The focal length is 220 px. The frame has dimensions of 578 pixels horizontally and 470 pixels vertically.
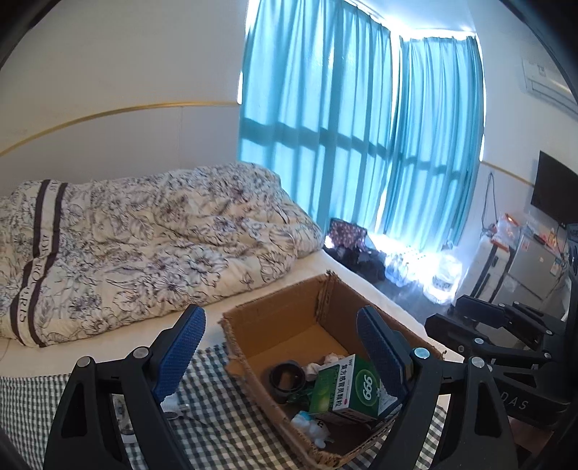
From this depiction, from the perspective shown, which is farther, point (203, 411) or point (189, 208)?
point (189, 208)

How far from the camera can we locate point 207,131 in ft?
3.350

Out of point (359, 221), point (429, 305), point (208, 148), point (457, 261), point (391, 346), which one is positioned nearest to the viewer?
point (391, 346)

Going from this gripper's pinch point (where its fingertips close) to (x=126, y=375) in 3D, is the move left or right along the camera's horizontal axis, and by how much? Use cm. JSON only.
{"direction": "left", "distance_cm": 5.4}

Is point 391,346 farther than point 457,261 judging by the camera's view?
No

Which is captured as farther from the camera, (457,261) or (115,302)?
(457,261)

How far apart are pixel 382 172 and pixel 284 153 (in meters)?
1.128

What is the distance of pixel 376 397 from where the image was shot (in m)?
0.247

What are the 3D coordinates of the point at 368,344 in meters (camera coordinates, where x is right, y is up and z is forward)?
(0.040, -0.044, 0.089)

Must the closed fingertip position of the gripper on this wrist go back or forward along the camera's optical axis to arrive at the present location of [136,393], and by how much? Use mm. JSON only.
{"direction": "back", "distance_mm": 82}

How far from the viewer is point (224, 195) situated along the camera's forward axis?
2.313ft

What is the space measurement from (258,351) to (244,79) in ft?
4.400

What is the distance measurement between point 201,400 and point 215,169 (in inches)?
30.40

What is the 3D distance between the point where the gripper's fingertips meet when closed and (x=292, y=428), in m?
0.155

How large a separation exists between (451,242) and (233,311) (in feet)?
5.527

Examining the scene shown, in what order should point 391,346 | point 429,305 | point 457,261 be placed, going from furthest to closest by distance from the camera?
point 429,305 > point 457,261 > point 391,346

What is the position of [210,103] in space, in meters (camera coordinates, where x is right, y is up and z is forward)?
(-0.365, 0.760, 0.952)

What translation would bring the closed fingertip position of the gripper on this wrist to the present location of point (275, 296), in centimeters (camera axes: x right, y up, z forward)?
(-0.7, -4.3, 22.1)

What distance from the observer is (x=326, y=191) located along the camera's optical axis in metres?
1.731

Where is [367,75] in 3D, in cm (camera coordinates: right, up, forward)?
(73.4, 145.6, 135.0)

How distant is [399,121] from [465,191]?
2.983 ft

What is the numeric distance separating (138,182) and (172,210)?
23.7cm

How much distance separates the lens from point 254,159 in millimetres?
1314

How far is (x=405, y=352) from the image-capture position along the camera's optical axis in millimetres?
68

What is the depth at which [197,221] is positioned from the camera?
630mm

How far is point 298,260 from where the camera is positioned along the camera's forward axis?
27.69 inches

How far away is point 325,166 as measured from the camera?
161.4 centimetres
